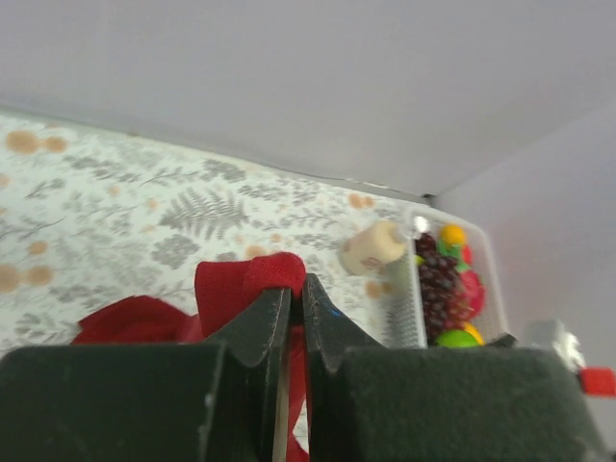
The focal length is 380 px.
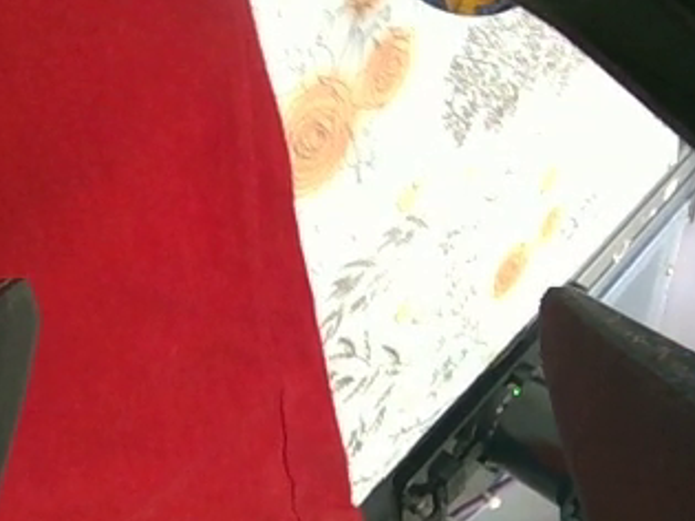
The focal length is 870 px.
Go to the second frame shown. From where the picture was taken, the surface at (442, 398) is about 48.8 centimeters away.
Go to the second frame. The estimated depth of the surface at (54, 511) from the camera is 26.6 centimeters.
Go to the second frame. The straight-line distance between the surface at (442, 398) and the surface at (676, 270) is 38.6 centimeters.
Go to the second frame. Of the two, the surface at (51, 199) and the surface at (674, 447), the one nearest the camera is the surface at (674, 447).
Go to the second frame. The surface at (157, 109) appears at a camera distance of 22.8 centimeters.
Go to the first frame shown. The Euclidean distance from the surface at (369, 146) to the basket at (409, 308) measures 33.1 centimeters.
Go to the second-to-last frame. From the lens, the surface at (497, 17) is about 51.2 centimeters away.
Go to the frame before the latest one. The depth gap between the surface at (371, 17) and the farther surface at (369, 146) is 27.7 centimeters.
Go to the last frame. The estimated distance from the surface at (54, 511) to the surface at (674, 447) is 21.6 centimeters.
